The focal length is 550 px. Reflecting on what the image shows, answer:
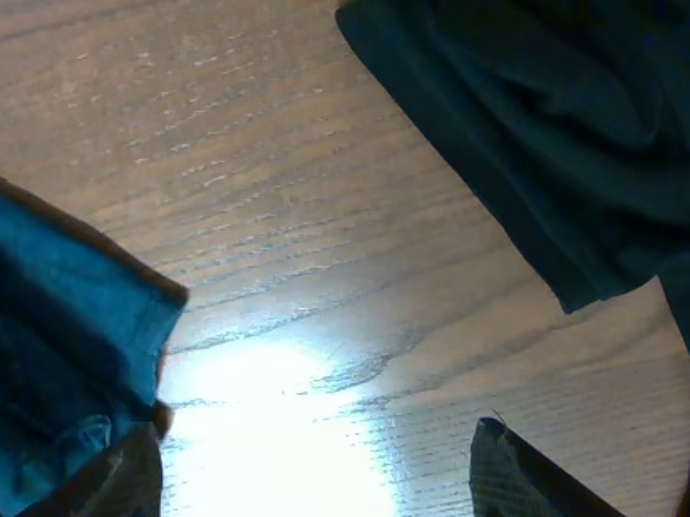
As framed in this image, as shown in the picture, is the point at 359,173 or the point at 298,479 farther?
the point at 298,479

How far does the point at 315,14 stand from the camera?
0.22m

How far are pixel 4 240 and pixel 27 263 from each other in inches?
0.56

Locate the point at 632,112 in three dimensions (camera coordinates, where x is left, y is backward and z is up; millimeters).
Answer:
(-103, -202, 53)

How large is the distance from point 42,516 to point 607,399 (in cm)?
24.1

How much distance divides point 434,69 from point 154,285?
0.15 metres

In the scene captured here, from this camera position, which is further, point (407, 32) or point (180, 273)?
point (180, 273)

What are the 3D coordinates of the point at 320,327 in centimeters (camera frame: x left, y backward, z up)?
(1.1, -24.3, -3.1)

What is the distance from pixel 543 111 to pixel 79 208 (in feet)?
0.64

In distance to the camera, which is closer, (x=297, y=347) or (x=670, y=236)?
(x=670, y=236)

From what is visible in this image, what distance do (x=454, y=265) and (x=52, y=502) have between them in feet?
0.63

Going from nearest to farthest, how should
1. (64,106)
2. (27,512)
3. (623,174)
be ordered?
(27,512) < (623,174) < (64,106)

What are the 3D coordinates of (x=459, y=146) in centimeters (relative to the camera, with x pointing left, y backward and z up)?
(-4.5, -21.8, 4.4)

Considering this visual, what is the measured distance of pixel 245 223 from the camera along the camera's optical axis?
0.770 ft

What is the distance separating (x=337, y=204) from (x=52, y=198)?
0.417 feet

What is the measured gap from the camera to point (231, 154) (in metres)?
0.23

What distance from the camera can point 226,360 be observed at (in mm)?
247

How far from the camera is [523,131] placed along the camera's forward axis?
0.677ft

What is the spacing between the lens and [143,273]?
0.788 ft

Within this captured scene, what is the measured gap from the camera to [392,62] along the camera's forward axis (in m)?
0.21

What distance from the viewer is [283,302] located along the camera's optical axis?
241mm

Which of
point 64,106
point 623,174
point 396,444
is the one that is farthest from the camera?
point 396,444

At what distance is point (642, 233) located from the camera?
0.691ft
